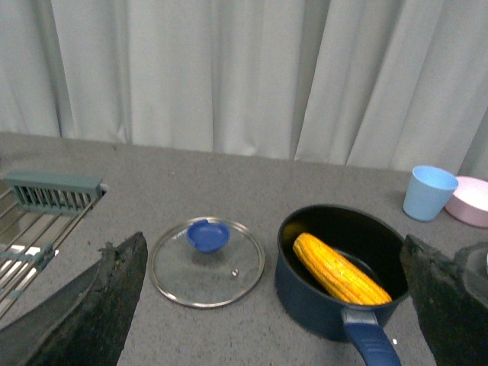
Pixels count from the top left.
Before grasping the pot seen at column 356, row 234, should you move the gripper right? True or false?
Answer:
True
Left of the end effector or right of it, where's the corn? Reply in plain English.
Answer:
Relative to the end effector, the corn falls on the right.
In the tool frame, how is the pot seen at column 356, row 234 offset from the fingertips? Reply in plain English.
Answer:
The TCP reaches the pot seen at column 356, row 234 after a tool-frame translation of 6.1 inches right, 8.5 inches down and 10.7 inches forward.
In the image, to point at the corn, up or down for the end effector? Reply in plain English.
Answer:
From the wrist cam's viewpoint, getting the tool on the corn means going down.
